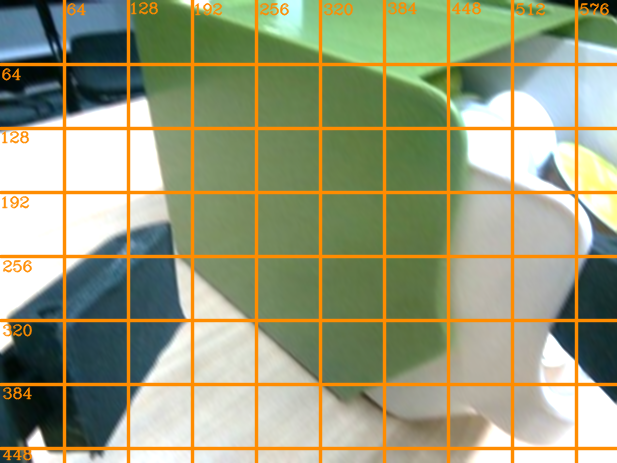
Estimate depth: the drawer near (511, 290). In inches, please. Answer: Roughly 3.4 inches.
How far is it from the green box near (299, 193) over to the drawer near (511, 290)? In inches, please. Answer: Roughly 2.7 inches.
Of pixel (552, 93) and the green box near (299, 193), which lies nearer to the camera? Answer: Looks like the green box near (299, 193).
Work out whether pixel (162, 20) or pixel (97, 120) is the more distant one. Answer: Pixel (97, 120).
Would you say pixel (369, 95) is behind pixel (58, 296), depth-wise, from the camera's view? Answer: yes
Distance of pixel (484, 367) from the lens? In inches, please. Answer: It's 4.0 inches away.
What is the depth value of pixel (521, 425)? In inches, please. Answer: Somewhere near 4.0 inches.
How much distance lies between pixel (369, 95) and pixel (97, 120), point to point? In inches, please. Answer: About 12.4 inches apart.
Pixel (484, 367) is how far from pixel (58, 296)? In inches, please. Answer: Around 3.6 inches.
